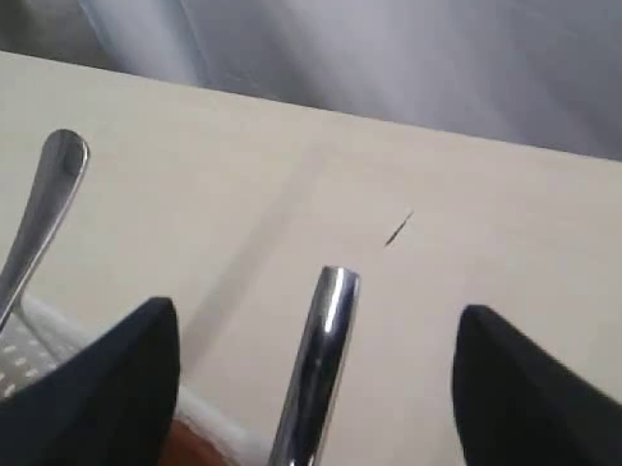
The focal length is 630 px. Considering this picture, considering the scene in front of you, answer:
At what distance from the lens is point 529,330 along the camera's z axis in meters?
0.263

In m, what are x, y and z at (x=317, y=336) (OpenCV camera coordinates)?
(0.001, 0.024, 0.150)

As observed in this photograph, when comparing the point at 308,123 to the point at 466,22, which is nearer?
the point at 308,123

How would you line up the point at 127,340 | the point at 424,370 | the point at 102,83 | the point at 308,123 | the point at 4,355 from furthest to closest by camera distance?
the point at 102,83, the point at 308,123, the point at 424,370, the point at 4,355, the point at 127,340

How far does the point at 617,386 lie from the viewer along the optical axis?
9.52 inches

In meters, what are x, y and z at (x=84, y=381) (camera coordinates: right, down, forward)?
(-0.030, 0.020, 0.085)

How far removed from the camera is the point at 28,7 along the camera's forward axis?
7.231 ft

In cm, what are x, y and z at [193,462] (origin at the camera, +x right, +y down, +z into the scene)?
(-2.9, 5.7, 16.2)

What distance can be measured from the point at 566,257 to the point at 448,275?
51 millimetres

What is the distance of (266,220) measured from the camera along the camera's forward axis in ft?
1.075

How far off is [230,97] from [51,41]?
1.878 meters

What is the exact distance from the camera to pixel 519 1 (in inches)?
23.27

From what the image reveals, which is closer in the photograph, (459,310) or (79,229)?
(459,310)

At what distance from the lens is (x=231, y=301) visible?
299 mm

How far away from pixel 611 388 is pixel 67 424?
0.221m

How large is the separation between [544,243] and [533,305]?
0.034m

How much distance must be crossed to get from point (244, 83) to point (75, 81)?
43.3cm

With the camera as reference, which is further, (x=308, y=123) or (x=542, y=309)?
(x=308, y=123)

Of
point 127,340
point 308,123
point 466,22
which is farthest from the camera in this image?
point 466,22

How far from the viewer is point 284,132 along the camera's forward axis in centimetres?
36.8

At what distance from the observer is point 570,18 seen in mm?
578

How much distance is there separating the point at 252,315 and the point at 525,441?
0.690 ft

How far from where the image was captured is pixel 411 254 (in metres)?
0.297
